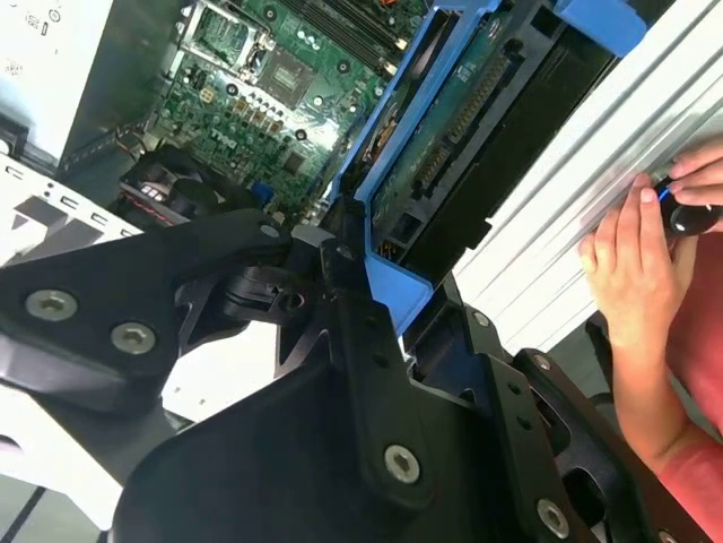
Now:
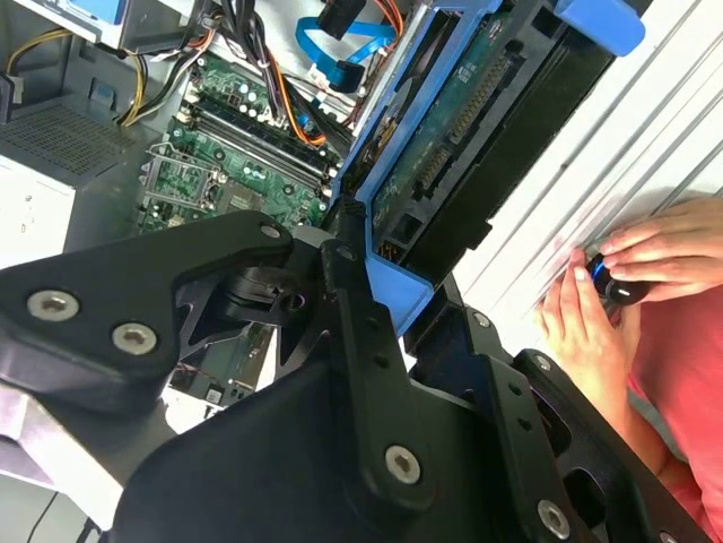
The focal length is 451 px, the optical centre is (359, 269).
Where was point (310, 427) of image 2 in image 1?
on the gripper
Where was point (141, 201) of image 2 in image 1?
[169, 66]
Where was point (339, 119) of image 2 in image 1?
out of view
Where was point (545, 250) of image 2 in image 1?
[604, 173]
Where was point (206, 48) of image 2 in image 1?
out of view
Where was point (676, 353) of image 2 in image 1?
[714, 306]
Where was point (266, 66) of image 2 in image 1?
out of view
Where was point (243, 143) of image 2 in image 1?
[298, 2]
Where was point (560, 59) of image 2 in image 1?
moved
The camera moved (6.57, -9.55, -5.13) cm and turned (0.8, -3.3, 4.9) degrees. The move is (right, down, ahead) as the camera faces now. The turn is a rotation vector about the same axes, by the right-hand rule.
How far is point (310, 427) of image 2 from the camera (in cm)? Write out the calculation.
Same point in image 1: it moves with the camera, so can't triangulate
Depth ~ 7.1 cm
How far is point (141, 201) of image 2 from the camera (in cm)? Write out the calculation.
Same point in image 1: (169, 66)
Lens distortion: small
Corrected for the turn = (169, 66) rotated by (-0.8, 3.3, -4.9) degrees = (184, 93)
Disparity in y = 93 - 201 = -108 px
Pixels from centre = 93 - 269 = -176 px
Depth = (focal length * move down - pixels from centre * move ahead) / disparity = (451 * (-9.55) - (-176) * (-5.13)) / (-108) = (-4307.05 - 902.88) / (-108) = -5209.93 / (-108) = 48.2 cm
